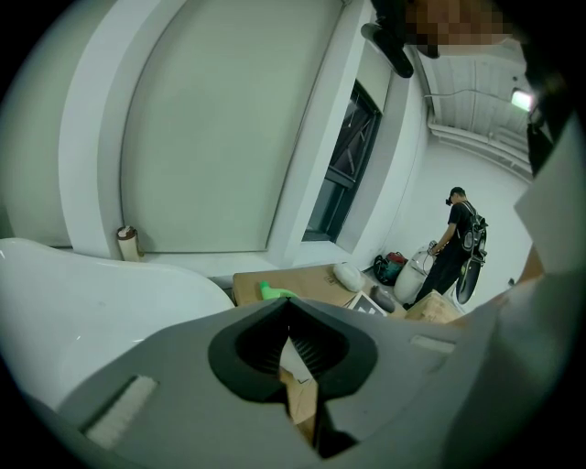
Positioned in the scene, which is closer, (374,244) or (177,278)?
(177,278)

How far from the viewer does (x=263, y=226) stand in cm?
82.0

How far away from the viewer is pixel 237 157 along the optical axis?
22.33 inches

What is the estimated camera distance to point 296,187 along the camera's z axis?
0.700 m

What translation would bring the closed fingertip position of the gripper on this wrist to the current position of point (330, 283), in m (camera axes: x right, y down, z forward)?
(0.186, 0.196, 0.521)

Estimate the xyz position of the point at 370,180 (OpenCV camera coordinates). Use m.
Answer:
(0.771, -0.493, 1.170)

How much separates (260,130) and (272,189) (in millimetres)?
306

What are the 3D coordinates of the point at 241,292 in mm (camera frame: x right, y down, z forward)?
(-166, 206, 432)

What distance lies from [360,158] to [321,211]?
70.2 centimetres

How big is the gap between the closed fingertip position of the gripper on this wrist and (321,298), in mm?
496

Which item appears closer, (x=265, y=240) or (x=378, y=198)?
(x=265, y=240)

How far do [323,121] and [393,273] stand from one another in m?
2.329

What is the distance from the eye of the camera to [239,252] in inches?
32.15

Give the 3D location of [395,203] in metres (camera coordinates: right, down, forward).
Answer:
(1.298, -0.351, 1.445)

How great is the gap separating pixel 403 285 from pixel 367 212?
51.13 inches

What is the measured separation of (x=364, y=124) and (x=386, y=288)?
220.7 centimetres

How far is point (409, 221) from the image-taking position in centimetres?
193.7

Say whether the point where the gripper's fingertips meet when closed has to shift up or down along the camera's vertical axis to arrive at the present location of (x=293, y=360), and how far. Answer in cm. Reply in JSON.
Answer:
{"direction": "down", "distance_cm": 36.4}

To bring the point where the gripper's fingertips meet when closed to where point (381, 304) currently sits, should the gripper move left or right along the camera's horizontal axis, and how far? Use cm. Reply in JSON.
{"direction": "right", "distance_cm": 43.5}

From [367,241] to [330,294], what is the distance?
113.8cm

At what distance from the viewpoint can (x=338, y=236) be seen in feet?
4.874

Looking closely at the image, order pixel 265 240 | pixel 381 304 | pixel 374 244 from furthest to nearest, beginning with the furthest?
pixel 374 244 > pixel 265 240 > pixel 381 304

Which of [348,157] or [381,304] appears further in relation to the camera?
[348,157]

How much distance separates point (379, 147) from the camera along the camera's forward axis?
3.438 ft

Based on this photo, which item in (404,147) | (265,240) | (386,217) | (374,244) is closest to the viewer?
(265,240)

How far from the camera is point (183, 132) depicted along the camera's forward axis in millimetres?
393

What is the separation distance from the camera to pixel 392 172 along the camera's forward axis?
42.39 inches
